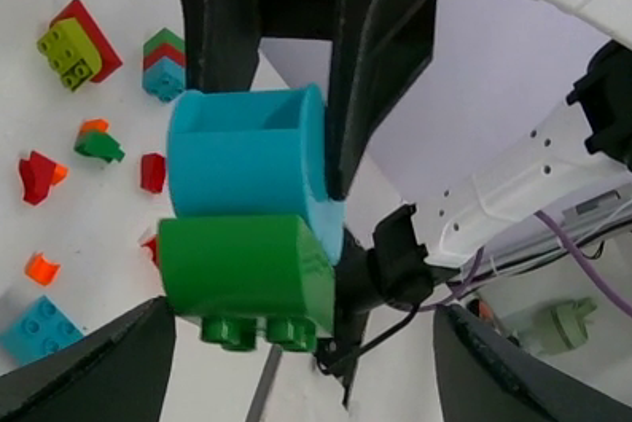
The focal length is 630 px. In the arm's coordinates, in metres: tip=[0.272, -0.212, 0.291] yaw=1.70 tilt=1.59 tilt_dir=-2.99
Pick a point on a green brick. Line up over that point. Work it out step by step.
Green brick: at (245, 269)
Going straight down, the gripper lands at: (301, 312)
Offset right in the image ≈ -0.024 m
Offset up in the image ≈ -0.004 m
Image right, in the arm's axes = (cos(yaw), sin(yaw)) = (cos(1.70), sin(1.70)) = (-0.129, 0.992)
Image up, in the arm's axes = (-sin(yaw), cos(yaw)) = (-0.992, -0.129)
Move = offset right × image right + offset up × image up = -0.024 × (-0.129, 0.992) + (-0.004) × (-0.992, -0.129) = (0.007, -0.023) m
Goal = tip + move = (0.272, -0.212) + (0.007, -0.023) = (0.279, -0.235) m
Length of the move = √(0.007² + (-0.023)²) = 0.024 m
Lined up already (within 0.02 m)? 0.024 ≥ 0.02, so no
